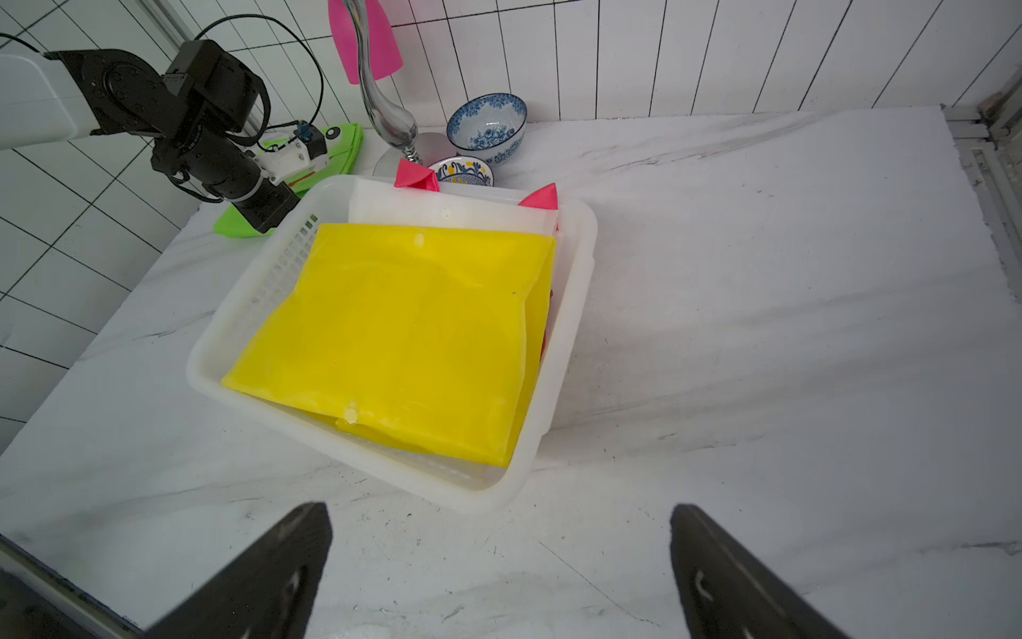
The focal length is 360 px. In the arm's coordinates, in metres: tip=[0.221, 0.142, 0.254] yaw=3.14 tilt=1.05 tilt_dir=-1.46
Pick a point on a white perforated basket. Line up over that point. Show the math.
White perforated basket: at (574, 310)
Where the gripper would land: (557, 553)
Offset right in the picture ≈ 0.033 m
Offset up in the picture ≈ 0.154 m
Picture right, in the arm's axes = (cos(yaw), sin(yaw)) = (cos(3.14), sin(3.14)) = (-1.000, 0.002)
Picture up, in the arm's axes = (-sin(yaw), cos(yaw)) = (-0.002, -1.000)
Move = offset right · picture right + offset up · picture up = 0.033 · (-1.000, 0.002) + 0.154 · (-0.002, -1.000) = (-0.033, -0.154) m
Target = tip + move = (0.221, 0.142) + (-0.033, -0.154) = (0.188, -0.012) m
Distance to move = √((-0.033)² + (-0.154)²) = 0.157 m
Lined up already (within 0.02 m)? 0.157 ≥ 0.02, so no
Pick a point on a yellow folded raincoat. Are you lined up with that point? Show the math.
Yellow folded raincoat: at (398, 337)
Where the gripper would land: (557, 553)
Offset right in the picture ≈ -0.118 m
Offset up in the picture ≈ 0.146 m
Picture right, in the arm's axes = (cos(yaw), sin(yaw)) = (cos(3.14), sin(3.14)) = (-1.000, 0.002)
Picture up, in the arm's axes = (-sin(yaw), cos(yaw)) = (-0.002, -1.000)
Move = offset right · picture right + offset up · picture up = -0.118 · (-1.000, 0.002) + 0.146 · (-0.002, -1.000) = (0.118, -0.146) m
Target = tip + move = (0.221, 0.142) + (0.118, -0.146) = (0.339, -0.004) m
Distance to move = √(0.118² + (-0.146)²) = 0.188 m
Lined up (within 0.02 m)? 0.188 ≥ 0.02, so no
